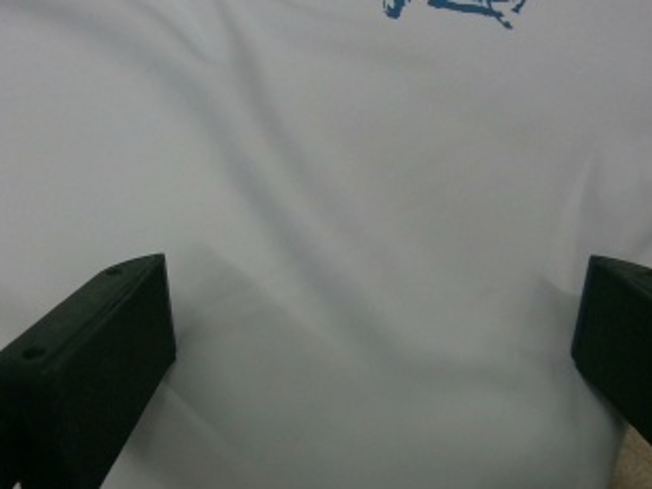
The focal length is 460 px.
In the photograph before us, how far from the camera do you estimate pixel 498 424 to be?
0.343ft

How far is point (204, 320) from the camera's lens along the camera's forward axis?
110mm

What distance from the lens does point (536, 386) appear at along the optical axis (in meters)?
0.101

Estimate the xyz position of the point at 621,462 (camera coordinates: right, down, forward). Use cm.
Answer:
(6.0, 4.4, 9.2)

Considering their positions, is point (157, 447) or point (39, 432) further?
point (157, 447)

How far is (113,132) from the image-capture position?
13.2 centimetres

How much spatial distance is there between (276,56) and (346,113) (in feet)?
0.093

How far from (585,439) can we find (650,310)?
0.134 feet

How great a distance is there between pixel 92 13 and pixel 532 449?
17.3 centimetres

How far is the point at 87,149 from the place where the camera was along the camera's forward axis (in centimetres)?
13.0

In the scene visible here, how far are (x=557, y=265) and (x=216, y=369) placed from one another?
0.277 ft

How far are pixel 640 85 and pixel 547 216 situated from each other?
0.050 meters

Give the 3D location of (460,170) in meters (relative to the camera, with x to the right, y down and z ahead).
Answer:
(0.037, -0.020, 0.126)

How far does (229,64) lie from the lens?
13.7 centimetres

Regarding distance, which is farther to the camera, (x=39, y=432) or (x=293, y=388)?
(x=293, y=388)

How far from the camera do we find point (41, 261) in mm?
119

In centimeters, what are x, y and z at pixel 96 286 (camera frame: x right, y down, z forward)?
(-3.9, 0.7, 7.8)

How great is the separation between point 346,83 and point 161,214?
0.064m

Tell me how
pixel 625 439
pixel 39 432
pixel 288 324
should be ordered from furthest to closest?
pixel 288 324 > pixel 625 439 > pixel 39 432

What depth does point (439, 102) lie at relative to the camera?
0.433 feet

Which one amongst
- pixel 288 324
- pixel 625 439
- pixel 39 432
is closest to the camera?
pixel 39 432

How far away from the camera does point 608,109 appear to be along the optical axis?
5.14 inches
